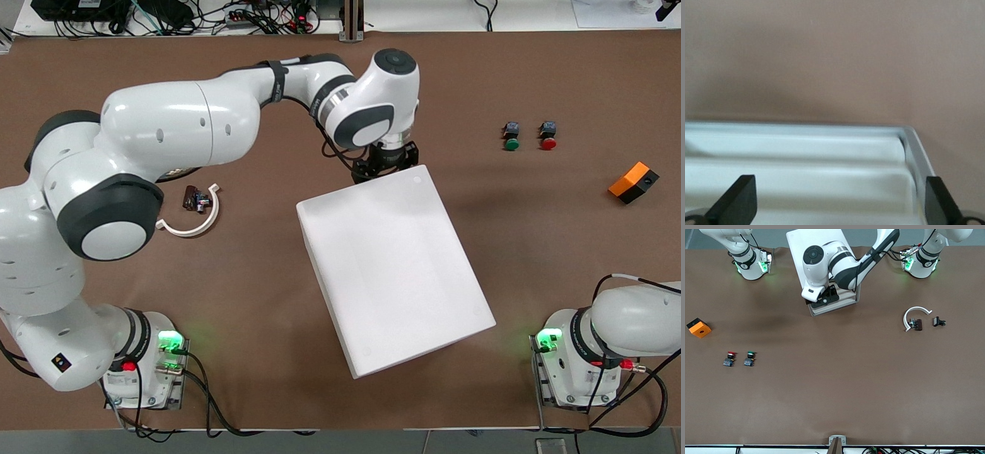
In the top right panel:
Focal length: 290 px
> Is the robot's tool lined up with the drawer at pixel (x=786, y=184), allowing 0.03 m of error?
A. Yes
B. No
B
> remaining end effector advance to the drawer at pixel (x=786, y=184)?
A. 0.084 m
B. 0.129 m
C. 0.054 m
A
